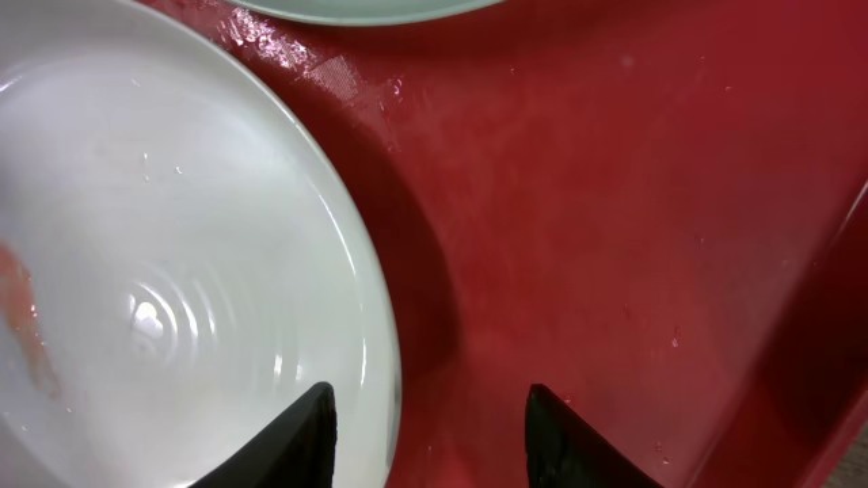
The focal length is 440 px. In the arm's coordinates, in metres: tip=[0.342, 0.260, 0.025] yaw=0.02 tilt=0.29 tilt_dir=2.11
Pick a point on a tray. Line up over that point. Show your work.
Tray: pixel (624, 204)
Spot straight below the gripper: (445, 347)
Gap right in the image ≈ 0.045 m
Gap up in the image ≈ 0.041 m
Image right, in the arm's axes = (cos(yaw), sin(yaw)) = (cos(0.02), sin(0.02)) = (1.000, 0.020)
Image up, in the arm's axes = (-sin(yaw), cos(yaw)) = (-0.020, 1.000)
Move = gap right * image right + gap up * image up = 0.045 * (1.000, 0.020) + 0.041 * (-0.020, 1.000) = (0.044, 0.042) m
Goal = tip + move = (0.342, 0.260) + (0.044, 0.042) = (0.386, 0.302) m
Length of the move = sqrt(0.044^2 + 0.042^2) = 0.061 m
Lined up before the move (within 0.02 m)? 0.061 >= 0.02, so no
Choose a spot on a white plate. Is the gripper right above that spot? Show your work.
White plate: pixel (164, 244)
Spot straight below the gripper: (445, 347)
Gap right in the image ≈ -0.080 m
Gap up in the image ≈ 0.028 m
Image right, in the arm's axes = (cos(yaw), sin(yaw)) = (cos(0.02), sin(0.02)) = (1.000, 0.020)
Image up, in the arm's axes = (-sin(yaw), cos(yaw)) = (-0.020, 1.000)
Move = gap right * image right + gap up * image up = -0.080 * (1.000, 0.020) + 0.028 * (-0.020, 1.000) = (-0.081, 0.026) m
Goal = tip + move = (0.342, 0.260) + (-0.081, 0.026) = (0.261, 0.286) m
Length of the move = sqrt((-0.081)^2 + 0.026^2) = 0.085 m
Lined up (within 0.02 m)? 0.085 >= 0.02, so no
